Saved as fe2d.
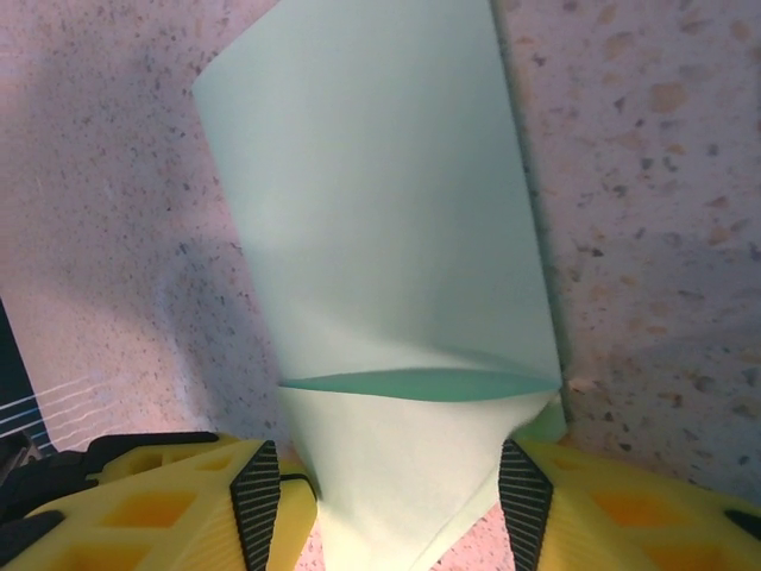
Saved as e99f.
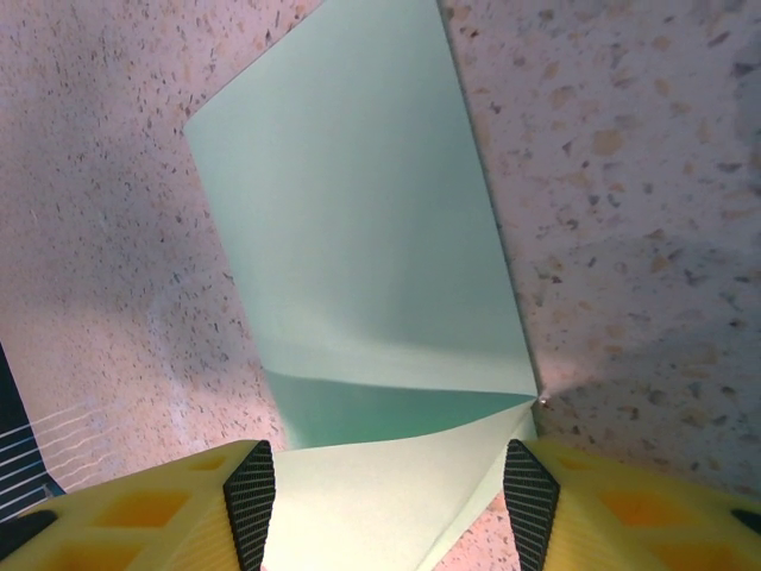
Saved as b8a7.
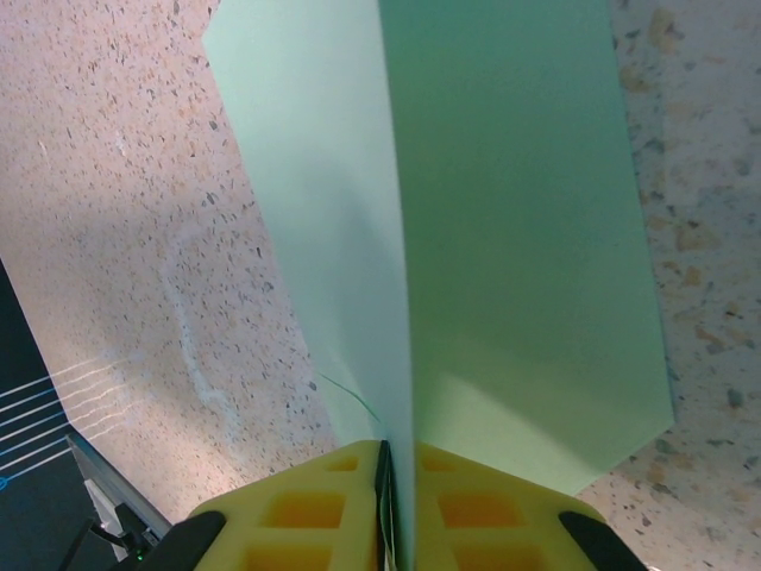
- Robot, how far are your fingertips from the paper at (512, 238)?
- 5.0 centimetres
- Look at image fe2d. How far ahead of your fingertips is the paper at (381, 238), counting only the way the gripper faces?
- 3.4 centimetres
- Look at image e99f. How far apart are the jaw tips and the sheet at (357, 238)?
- 5.2 centimetres
